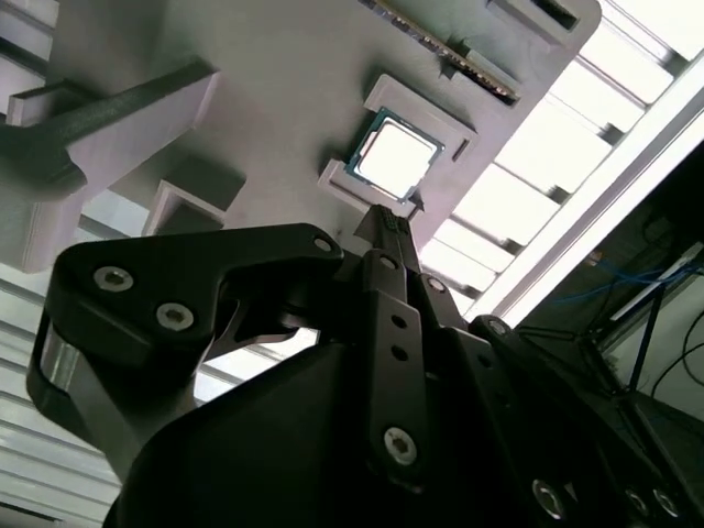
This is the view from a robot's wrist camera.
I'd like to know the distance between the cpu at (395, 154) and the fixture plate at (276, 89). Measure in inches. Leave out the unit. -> 2.6
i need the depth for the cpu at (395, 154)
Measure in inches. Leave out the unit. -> 8.5
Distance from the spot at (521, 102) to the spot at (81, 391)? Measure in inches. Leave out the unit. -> 8.5
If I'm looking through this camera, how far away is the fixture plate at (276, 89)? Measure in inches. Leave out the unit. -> 8.5
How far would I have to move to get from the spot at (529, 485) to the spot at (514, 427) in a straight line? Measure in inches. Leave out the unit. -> 0.5
